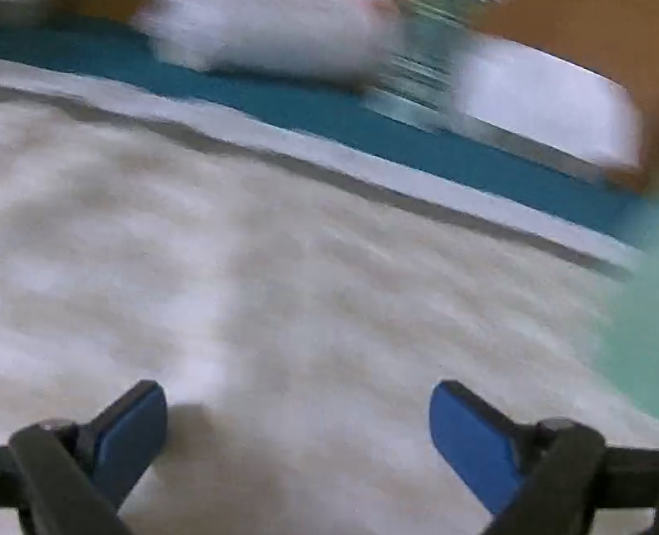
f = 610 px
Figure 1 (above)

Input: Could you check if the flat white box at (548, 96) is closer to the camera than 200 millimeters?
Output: No
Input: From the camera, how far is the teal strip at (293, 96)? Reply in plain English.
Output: The teal strip at (293, 96) sits 393 millimeters from the camera.
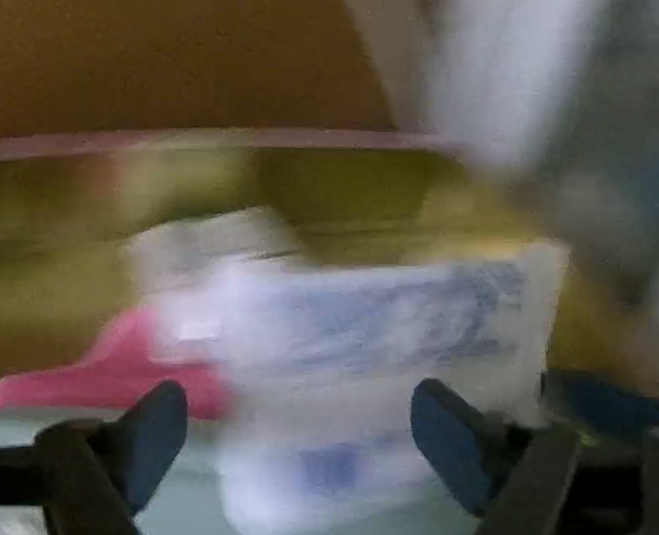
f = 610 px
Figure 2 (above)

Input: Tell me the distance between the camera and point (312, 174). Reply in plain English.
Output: In camera coordinates, point (312, 174) has a depth of 322 millimeters.
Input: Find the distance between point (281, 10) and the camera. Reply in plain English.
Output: As far as I can tell, point (281, 10) is 306 millimeters from the camera.
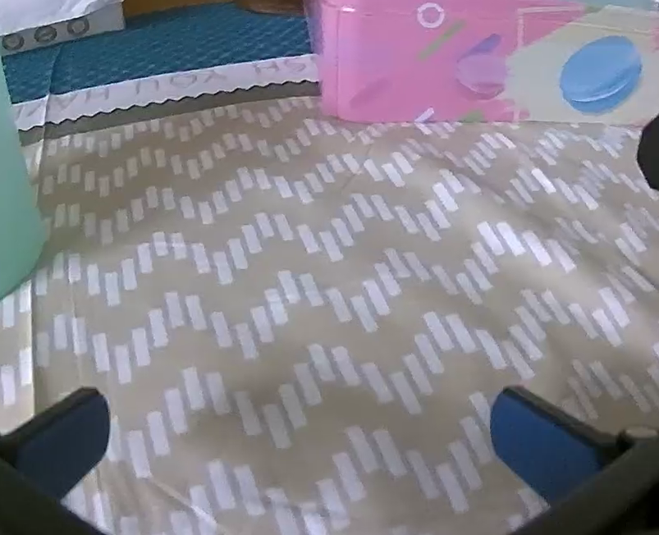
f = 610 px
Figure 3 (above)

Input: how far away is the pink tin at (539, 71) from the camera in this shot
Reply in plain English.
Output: The pink tin at (539, 71) has a depth from the camera of 283 millimeters.
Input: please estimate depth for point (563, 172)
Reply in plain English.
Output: From the viewpoint of this photo, point (563, 172) is 264 millimeters away.
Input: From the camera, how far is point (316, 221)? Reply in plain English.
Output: Point (316, 221) lies at roughly 236 millimeters from the camera.
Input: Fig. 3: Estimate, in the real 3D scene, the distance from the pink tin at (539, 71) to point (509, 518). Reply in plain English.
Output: Measured point to point, the pink tin at (539, 71) and point (509, 518) are 219 millimeters apart.
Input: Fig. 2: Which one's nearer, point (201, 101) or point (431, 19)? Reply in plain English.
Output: Between point (431, 19) and point (201, 101), the nearer to the camera turns out to be point (201, 101).
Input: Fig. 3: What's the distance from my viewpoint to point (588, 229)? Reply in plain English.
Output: The z-distance from the camera to point (588, 229) is 240 millimeters.
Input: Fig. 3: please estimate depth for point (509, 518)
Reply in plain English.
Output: Point (509, 518) appears at a camera distance of 151 millimeters.
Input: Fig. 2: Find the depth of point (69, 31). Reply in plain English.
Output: Measured from the camera, point (69, 31) is 252 millimeters away.
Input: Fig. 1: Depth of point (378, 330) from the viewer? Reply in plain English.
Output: The range from the camera to point (378, 330) is 218 millimeters.
